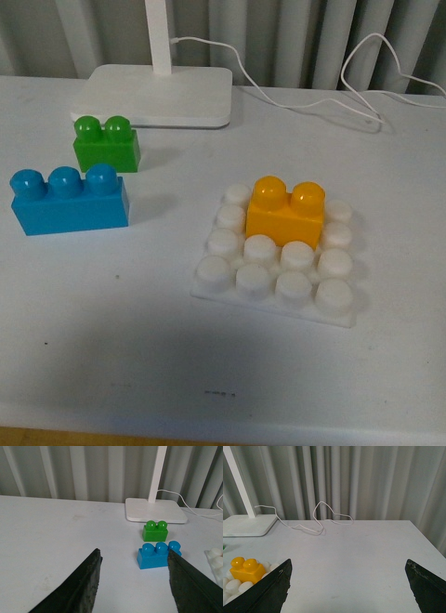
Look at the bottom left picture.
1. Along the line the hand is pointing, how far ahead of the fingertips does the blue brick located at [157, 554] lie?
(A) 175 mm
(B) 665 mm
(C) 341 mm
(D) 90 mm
(A) 175 mm
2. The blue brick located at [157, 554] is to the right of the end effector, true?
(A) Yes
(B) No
(A) Yes
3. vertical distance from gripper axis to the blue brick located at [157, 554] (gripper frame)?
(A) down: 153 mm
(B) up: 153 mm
(A) down: 153 mm
